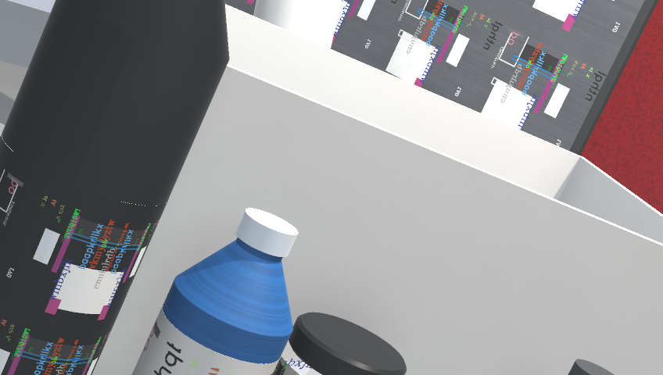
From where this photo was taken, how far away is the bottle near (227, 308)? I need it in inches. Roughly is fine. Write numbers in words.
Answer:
twenty-five inches
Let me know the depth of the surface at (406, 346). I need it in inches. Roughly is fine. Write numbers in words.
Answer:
thirty inches
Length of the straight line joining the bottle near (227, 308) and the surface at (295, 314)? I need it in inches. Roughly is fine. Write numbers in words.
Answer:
four inches
